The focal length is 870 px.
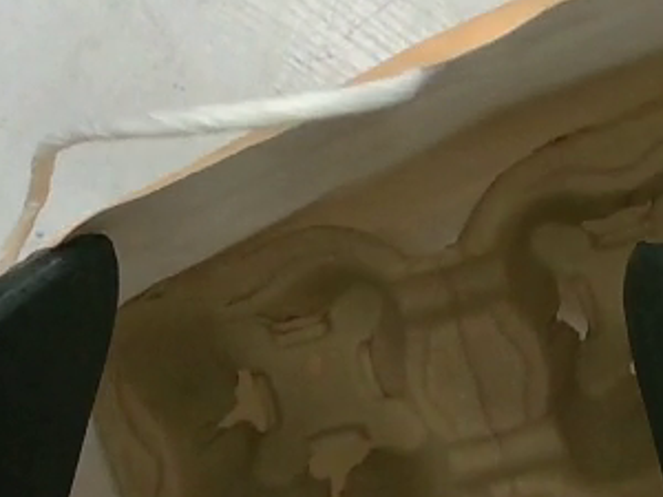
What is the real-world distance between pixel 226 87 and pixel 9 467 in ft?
1.06

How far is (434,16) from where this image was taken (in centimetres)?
40.0

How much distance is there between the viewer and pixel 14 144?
0.44 metres

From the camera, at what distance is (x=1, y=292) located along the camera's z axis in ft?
0.38

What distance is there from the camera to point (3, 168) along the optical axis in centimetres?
44.2

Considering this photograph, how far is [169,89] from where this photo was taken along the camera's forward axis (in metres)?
0.42

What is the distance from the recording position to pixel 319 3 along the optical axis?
410 mm

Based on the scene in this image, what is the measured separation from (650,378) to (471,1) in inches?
11.59

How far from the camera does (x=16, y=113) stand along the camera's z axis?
440mm

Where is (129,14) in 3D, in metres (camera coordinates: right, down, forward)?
(-0.100, -0.116, 0.428)

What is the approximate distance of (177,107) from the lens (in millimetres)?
424

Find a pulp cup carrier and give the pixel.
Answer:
[456,378]

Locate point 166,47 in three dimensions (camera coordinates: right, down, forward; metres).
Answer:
(-0.081, -0.099, 0.425)
